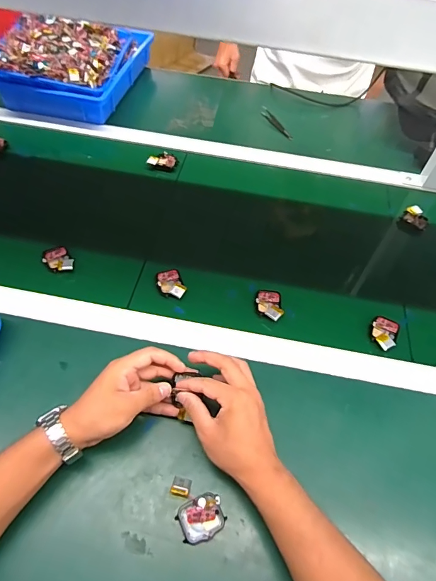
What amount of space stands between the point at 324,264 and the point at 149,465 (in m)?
0.91

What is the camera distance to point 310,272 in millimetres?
1236

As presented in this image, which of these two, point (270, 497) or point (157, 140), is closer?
point (270, 497)

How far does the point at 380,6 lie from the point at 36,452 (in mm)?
457

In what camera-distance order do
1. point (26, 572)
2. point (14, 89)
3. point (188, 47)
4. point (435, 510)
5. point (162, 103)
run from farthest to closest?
1. point (188, 47)
2. point (162, 103)
3. point (14, 89)
4. point (435, 510)
5. point (26, 572)

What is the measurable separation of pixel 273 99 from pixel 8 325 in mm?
786

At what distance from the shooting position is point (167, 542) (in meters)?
0.39

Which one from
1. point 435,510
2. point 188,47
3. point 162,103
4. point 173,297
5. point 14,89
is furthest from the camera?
point 188,47

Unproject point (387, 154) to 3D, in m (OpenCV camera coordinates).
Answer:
(0.446, -0.359, 1.006)

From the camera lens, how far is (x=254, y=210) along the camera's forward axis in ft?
4.14

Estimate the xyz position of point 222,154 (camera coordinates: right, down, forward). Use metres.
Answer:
(0.009, -0.298, 0.840)

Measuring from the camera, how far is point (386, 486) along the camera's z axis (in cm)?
43.6

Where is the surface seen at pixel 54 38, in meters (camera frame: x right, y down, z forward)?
(-0.350, -0.539, 0.818)

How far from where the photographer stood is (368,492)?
0.43m

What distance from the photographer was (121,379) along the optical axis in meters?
0.41

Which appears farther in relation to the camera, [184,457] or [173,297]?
[173,297]

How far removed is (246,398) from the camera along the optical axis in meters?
0.39

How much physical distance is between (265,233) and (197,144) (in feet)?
1.67

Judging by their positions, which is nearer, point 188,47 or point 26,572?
point 26,572

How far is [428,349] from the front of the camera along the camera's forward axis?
68.8cm

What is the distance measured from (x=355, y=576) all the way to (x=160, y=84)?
1.06 metres

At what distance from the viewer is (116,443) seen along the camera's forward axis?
438mm

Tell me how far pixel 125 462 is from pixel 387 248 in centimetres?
73.1
